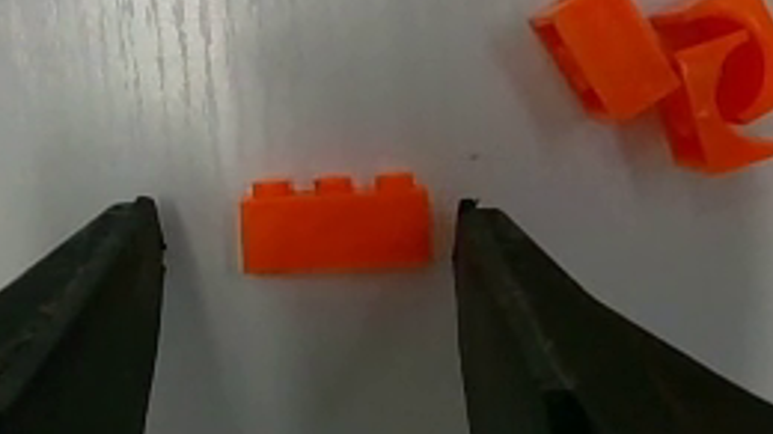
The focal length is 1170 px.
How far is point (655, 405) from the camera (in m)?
0.082
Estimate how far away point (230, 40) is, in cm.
15.3
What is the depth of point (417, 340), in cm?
15.4
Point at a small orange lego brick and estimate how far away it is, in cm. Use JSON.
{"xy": [340, 224], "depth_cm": 14.9}
